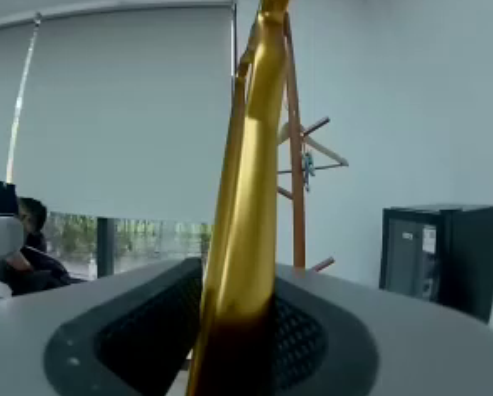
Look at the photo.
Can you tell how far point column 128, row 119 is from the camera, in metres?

Around 1.58 m.

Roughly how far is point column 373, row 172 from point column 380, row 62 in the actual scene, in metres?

That's roughly 0.78 m.

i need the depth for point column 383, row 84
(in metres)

About 1.55 m from the camera.

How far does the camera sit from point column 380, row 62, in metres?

1.54 m, roughly.

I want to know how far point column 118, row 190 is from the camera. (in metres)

Its depth is about 1.60 m.

